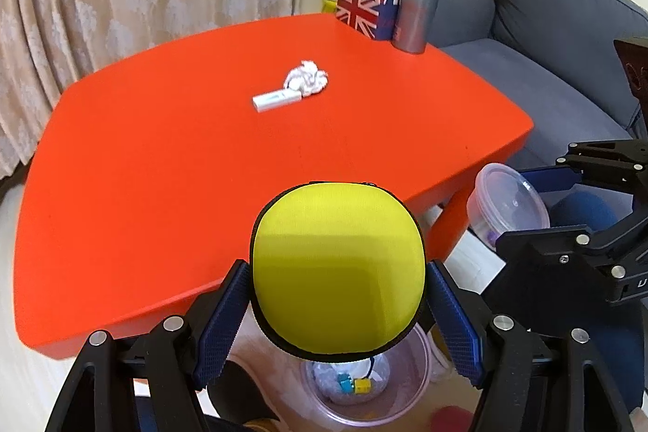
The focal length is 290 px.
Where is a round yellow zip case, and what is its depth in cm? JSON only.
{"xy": [337, 269], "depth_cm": 10.2}
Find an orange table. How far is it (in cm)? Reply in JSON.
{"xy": [148, 175], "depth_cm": 23.7}
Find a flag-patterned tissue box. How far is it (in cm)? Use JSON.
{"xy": [365, 5], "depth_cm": 46.5}
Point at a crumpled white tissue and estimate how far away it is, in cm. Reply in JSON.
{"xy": [306, 77], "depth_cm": 31.8}
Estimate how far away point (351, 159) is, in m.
0.276
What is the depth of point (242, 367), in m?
0.504
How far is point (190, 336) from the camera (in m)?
0.067
